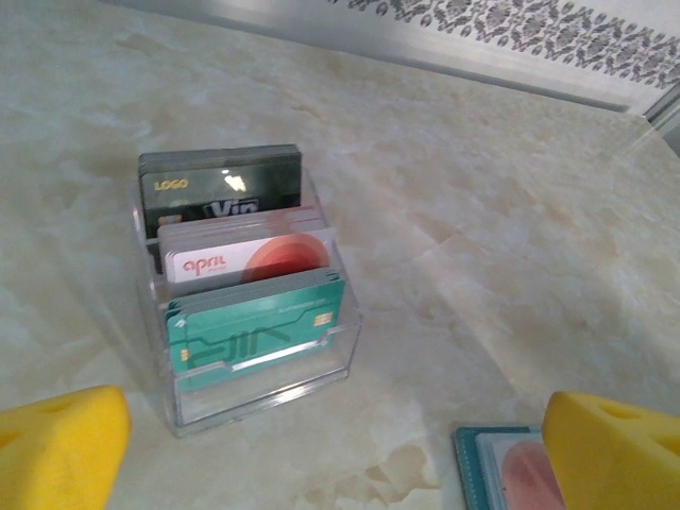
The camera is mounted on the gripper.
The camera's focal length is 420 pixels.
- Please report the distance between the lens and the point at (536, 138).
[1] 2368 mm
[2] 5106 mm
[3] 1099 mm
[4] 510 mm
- [4] 510 mm
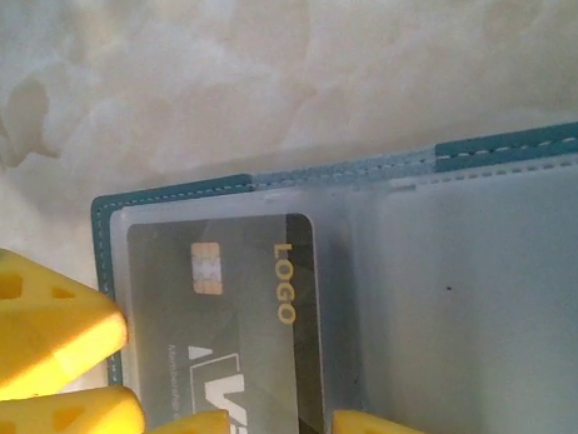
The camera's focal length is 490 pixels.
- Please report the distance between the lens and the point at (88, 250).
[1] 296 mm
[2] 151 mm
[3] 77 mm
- [2] 151 mm
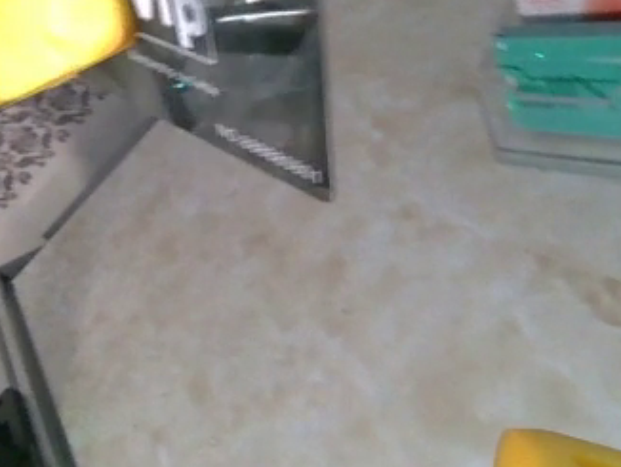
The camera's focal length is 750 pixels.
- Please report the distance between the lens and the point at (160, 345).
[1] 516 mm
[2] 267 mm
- [1] 516 mm
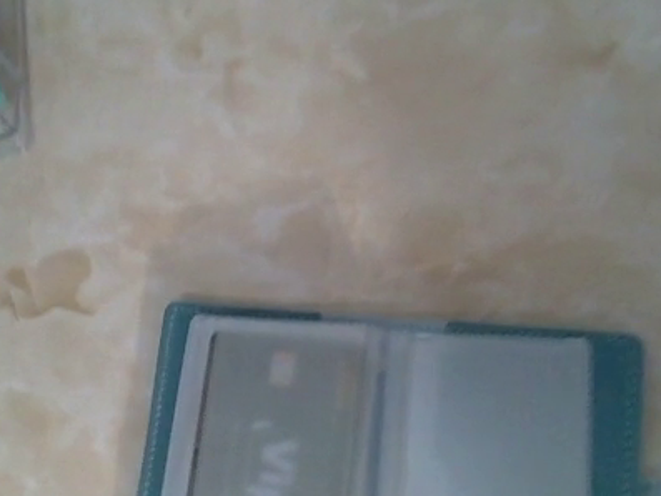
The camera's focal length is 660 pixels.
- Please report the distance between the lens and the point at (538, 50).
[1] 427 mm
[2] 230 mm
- [2] 230 mm
